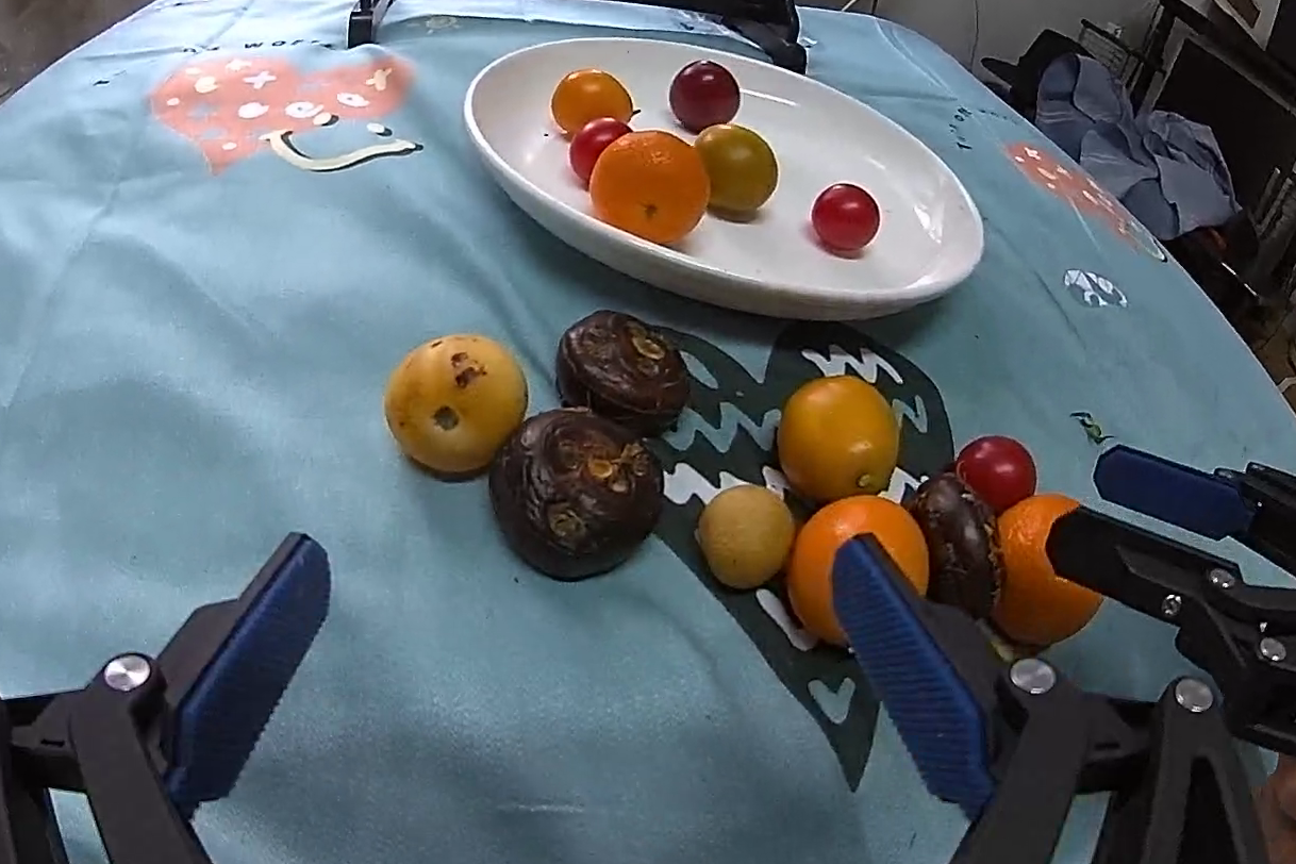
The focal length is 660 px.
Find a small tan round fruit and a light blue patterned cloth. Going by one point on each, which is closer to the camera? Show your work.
Small tan round fruit: at (457, 397), depth ≈ 16.3 cm
Light blue patterned cloth: at (527, 815), depth ≈ 11.4 cm
Compare the depths: 11.4 < 16.3
Closer to the camera: light blue patterned cloth
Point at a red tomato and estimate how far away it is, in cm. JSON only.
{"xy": [846, 215], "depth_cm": 26.2}
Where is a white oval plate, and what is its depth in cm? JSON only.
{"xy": [734, 277], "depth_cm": 20.1}
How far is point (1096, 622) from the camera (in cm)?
15.6
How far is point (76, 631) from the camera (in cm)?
12.0
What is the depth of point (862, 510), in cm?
14.8
